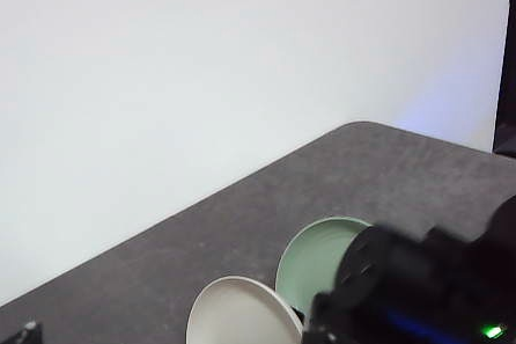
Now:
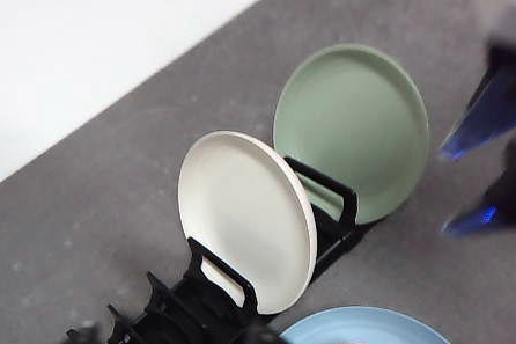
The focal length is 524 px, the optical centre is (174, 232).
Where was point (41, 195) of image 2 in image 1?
[49, 317]
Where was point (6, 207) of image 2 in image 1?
[13, 326]
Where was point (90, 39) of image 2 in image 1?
[116, 185]
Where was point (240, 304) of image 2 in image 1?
out of view
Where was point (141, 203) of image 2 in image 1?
[146, 335]
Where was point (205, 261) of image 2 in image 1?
out of view
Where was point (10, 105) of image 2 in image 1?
[36, 233]
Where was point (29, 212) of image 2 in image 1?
hidden
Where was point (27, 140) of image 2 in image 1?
[43, 265]
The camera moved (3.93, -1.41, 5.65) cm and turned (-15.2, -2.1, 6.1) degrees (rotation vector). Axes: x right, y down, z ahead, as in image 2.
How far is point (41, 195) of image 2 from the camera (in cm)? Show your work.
Same point in image 1: (49, 317)
Lens distortion: small
Corrected for the turn = (49, 317) rotated by (15.2, 2.1, -6.1) degrees = (73, 189)
Disparity in x = 73 - 41 = 32 px
Pixels from centre = 73 - 174 = -101 px
Depth = (focal length * move right - pixels from centre * move ahead) / disparity = (524 * 3.93 - (-101) * 5.65) / 32 = (2059.32 - (-570.65)) / 32 = 2629.97 / 32 = 82.2 cm
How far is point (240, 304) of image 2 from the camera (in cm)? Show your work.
Same point in image 1: out of view, so can't triangulate
Depth ≈ 57.4 cm
